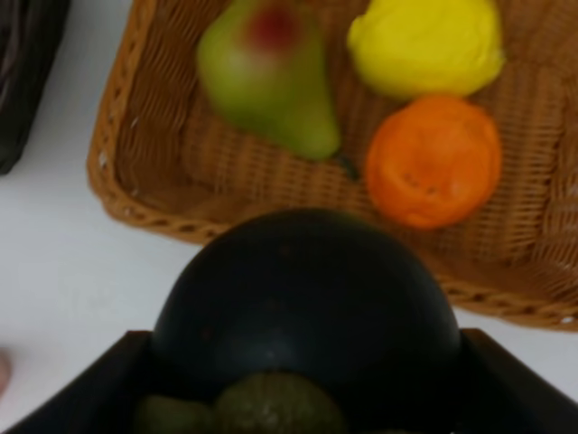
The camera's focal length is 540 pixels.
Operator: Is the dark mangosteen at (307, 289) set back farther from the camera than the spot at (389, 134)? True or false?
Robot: False.
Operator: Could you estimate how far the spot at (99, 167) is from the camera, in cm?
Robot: Somewhere near 28.1cm.
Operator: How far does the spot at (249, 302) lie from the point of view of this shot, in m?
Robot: Close to 0.098m.
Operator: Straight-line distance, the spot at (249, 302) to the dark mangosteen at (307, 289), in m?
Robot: Around 0.011m, point to point.
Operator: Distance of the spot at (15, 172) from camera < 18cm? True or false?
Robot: False.
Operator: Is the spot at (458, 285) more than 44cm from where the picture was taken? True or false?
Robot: False.
